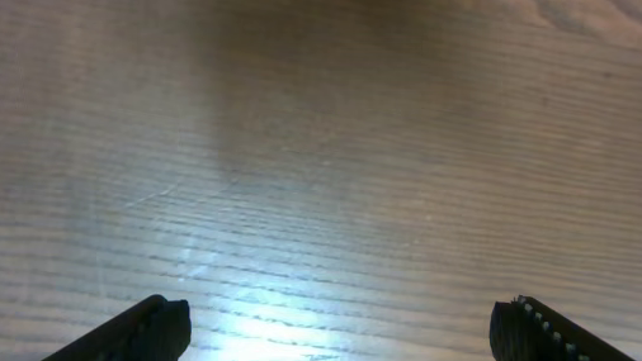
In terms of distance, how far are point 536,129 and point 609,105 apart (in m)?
0.045

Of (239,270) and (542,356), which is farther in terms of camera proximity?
(239,270)

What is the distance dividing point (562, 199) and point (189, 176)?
19.1cm

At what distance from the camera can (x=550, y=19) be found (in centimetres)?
19.7

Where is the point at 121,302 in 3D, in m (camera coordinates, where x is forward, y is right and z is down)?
(0.194, -0.091, 0.056)

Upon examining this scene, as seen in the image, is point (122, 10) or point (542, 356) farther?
point (122, 10)

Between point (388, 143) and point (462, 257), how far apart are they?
73mm

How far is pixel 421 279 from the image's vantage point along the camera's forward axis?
0.211m

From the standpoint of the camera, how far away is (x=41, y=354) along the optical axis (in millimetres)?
193

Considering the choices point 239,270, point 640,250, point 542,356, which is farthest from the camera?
point 640,250

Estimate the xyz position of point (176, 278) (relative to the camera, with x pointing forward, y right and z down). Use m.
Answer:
(0.195, -0.066, 0.045)

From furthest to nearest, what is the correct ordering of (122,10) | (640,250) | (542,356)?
(640,250) > (122,10) > (542,356)

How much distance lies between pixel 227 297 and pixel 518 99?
0.173 metres

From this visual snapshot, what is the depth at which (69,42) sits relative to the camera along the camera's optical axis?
0.173m

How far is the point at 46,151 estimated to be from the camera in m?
0.179

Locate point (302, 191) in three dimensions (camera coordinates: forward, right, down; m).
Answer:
(0.196, -0.008, 0.005)

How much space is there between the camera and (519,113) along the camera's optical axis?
203mm

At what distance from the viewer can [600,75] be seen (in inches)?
8.07

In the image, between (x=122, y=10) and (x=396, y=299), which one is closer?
(x=122, y=10)

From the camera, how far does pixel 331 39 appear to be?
18.6 centimetres

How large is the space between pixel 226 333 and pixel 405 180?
114 millimetres

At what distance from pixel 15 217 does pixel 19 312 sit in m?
0.043

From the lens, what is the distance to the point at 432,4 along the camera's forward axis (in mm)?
189
